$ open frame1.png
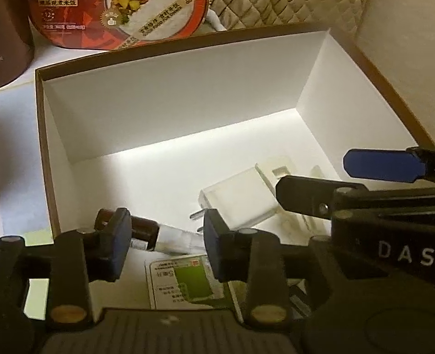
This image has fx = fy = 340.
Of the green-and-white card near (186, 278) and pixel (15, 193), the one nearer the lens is the green-and-white card near (186, 278).
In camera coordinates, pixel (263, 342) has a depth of 5.8 centimeters.
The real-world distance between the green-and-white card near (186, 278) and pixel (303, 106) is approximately 21.8 centimeters.
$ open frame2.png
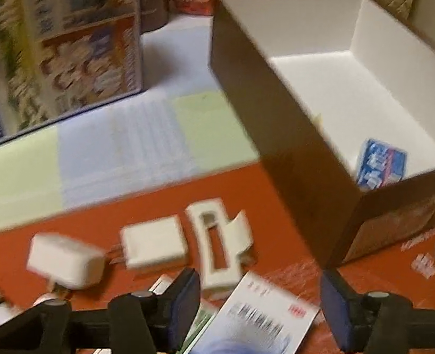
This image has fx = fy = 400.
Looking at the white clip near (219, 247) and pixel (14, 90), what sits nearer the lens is the white clip near (219, 247).
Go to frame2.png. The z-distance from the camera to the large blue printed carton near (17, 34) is 35.0 centimeters.
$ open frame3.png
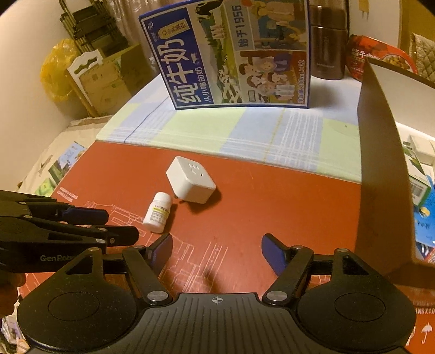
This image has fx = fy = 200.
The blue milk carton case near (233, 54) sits 28.5 centimeters from the camera.
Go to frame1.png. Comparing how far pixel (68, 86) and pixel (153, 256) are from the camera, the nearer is pixel (68, 86).
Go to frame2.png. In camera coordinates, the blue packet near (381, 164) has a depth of 39.4 centimeters.
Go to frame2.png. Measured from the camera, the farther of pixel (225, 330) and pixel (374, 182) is pixel (374, 182).
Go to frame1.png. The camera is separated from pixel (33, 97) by 31.7 centimeters.
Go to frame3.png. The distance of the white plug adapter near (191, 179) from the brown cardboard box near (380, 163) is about 20.8 centimeters.
